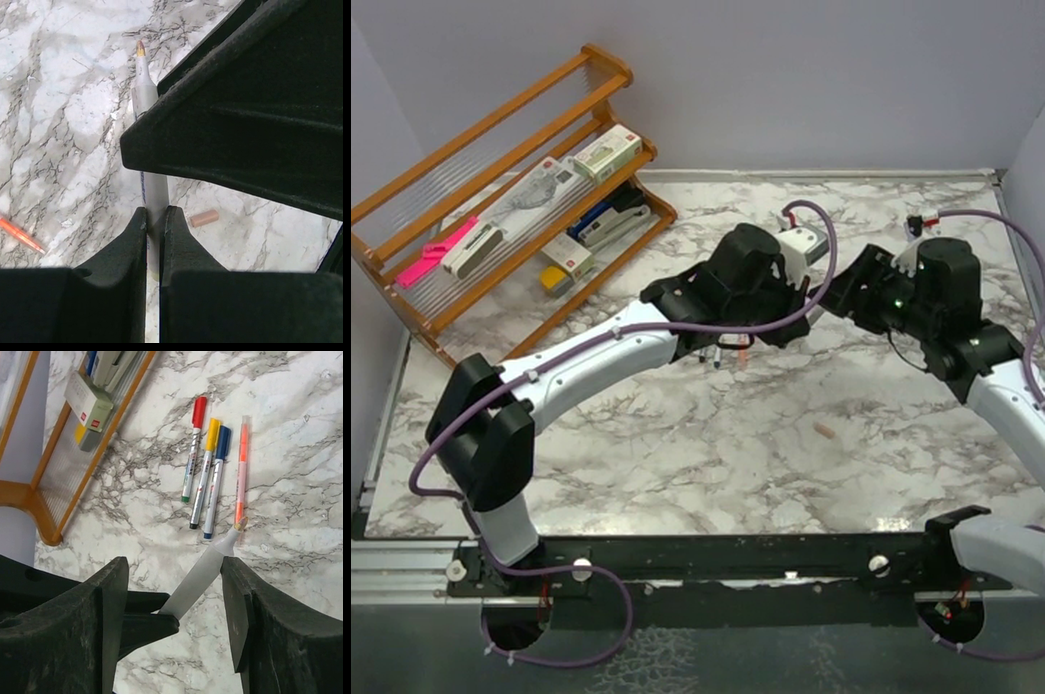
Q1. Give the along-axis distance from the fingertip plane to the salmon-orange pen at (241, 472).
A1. 0.197 m

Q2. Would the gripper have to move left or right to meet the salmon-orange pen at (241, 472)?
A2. right

